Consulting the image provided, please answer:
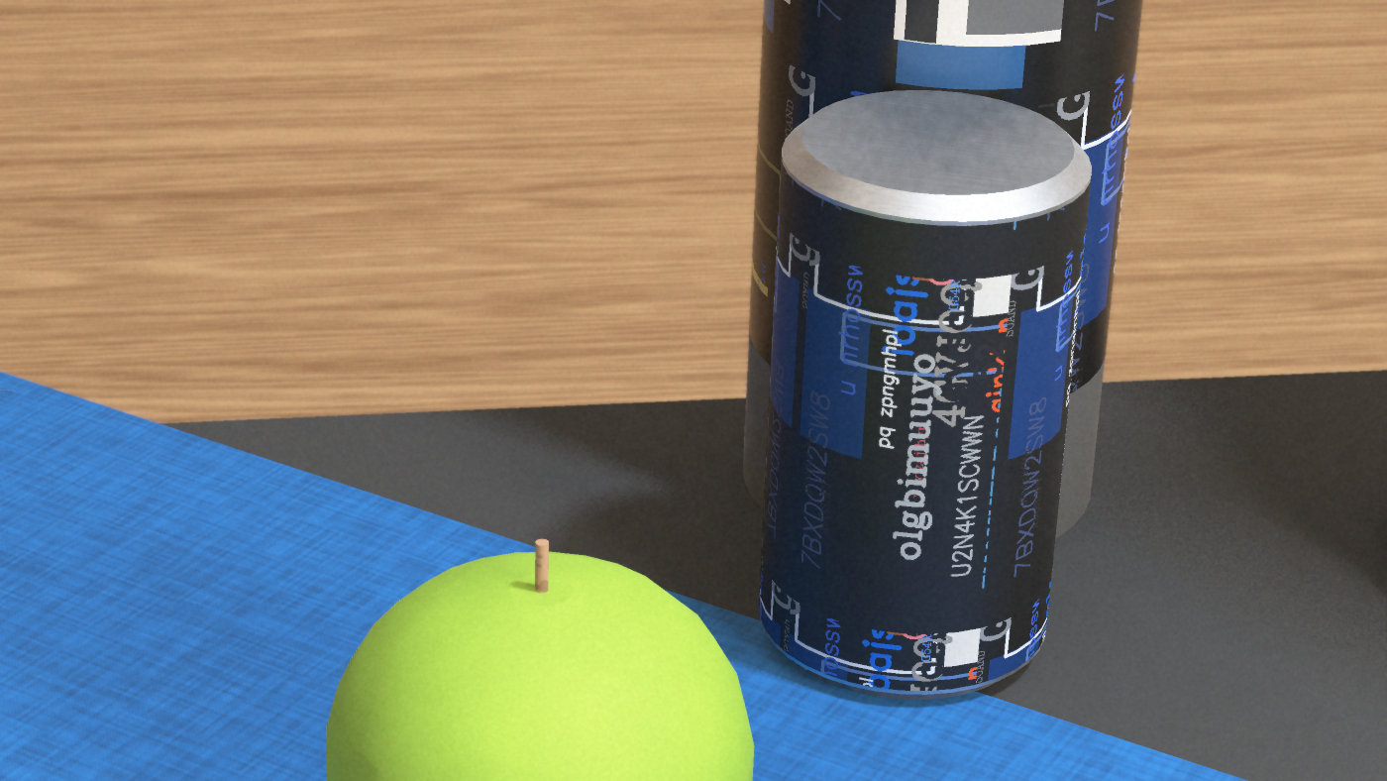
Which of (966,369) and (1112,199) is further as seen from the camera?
(1112,199)

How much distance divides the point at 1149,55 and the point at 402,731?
8.742 feet

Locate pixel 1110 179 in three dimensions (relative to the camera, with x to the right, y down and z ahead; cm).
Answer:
(9.7, -4.9, 71.4)

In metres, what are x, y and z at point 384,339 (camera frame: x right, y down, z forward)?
(-0.252, -0.042, 2.498)

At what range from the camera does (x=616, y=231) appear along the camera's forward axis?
8.870 feet

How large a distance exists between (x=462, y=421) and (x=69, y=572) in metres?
0.12

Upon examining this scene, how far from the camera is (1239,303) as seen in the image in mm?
2612

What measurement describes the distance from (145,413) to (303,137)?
566 mm

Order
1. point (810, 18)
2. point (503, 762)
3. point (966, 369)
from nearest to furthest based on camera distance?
1. point (503, 762)
2. point (966, 369)
3. point (810, 18)

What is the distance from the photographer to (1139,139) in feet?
9.63

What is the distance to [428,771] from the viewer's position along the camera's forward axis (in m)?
0.55

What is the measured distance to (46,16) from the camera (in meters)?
3.13

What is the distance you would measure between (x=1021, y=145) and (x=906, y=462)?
7.2 centimetres

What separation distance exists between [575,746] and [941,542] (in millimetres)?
136

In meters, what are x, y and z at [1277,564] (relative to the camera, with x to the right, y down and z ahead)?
(0.141, 0.042, 0.742)

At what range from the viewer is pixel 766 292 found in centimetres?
73.5

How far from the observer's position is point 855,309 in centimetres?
63.8

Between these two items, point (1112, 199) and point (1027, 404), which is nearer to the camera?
point (1027, 404)

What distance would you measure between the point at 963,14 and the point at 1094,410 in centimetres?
12.2

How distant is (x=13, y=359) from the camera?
244.5cm

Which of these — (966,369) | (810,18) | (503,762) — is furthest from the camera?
(810,18)

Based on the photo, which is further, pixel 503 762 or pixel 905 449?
pixel 905 449

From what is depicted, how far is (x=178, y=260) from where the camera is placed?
2.62 metres
